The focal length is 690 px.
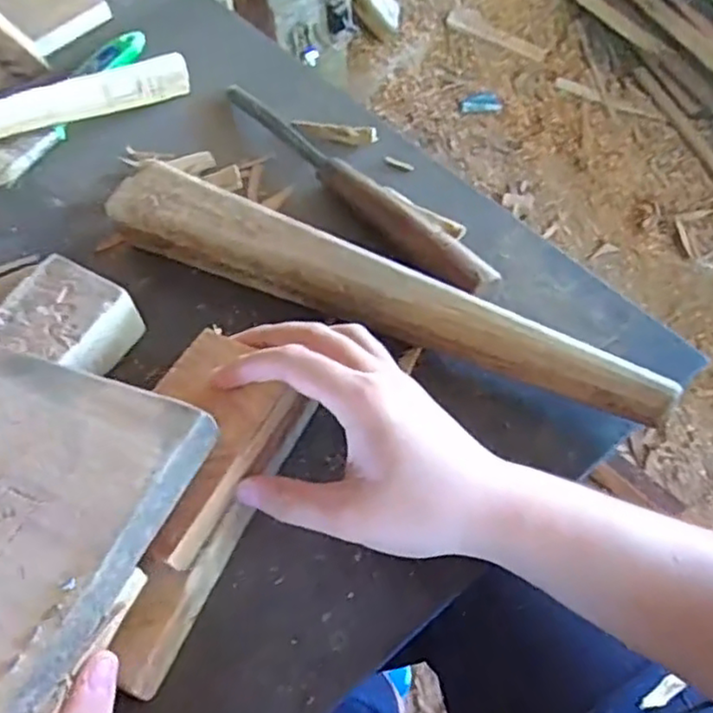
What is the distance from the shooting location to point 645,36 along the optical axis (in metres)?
1.572

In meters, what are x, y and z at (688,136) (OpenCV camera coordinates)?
(0.717, -0.476, 1.496)

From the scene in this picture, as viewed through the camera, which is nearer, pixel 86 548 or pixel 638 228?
pixel 86 548

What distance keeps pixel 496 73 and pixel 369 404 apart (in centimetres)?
151.7

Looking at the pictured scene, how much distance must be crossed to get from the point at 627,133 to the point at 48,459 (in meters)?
1.528

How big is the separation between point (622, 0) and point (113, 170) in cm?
150.3

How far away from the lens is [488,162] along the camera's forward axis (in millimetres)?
1537

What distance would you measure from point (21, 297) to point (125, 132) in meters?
0.190

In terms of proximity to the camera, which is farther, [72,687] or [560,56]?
[560,56]

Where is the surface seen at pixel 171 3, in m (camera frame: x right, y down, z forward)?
(-0.166, -0.318, 0.624)

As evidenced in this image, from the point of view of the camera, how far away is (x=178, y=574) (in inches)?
12.98

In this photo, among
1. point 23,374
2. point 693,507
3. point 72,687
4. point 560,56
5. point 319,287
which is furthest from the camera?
point 560,56

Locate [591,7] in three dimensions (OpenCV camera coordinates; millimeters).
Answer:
(560, -833, 1653)

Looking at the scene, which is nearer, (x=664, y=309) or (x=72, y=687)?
(x=72, y=687)

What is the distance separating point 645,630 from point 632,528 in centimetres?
4.9

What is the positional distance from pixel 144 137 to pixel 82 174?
0.185 ft

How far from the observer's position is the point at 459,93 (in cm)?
162.3

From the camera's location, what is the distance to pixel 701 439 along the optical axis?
117.2 centimetres

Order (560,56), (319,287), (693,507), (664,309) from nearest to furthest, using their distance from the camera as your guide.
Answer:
(319,287) < (693,507) < (664,309) < (560,56)

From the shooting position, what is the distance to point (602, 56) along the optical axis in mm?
1624

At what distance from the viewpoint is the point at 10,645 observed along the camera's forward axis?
269mm

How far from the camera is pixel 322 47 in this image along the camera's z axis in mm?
1409

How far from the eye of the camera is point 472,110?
1.604 meters
